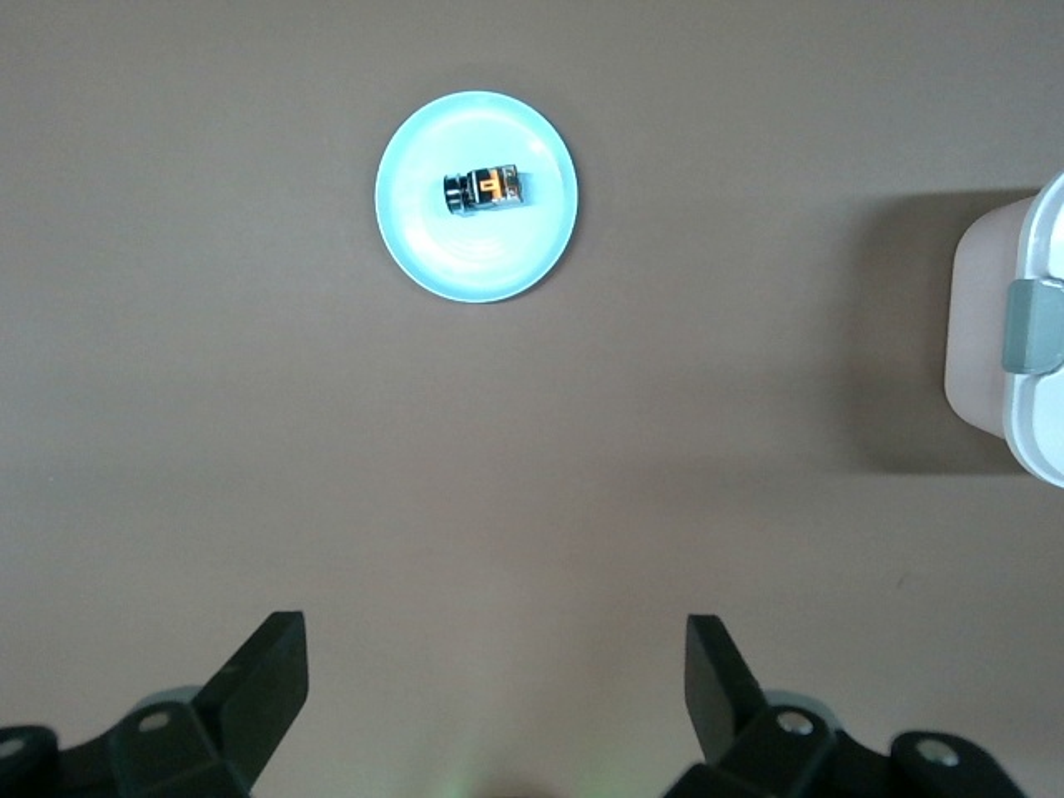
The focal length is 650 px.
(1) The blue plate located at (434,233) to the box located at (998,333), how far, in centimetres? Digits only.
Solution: 47.5
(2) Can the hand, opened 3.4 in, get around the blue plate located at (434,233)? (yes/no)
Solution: No.
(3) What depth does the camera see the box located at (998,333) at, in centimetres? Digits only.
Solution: 48.9
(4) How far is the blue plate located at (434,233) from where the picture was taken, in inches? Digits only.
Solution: 23.7
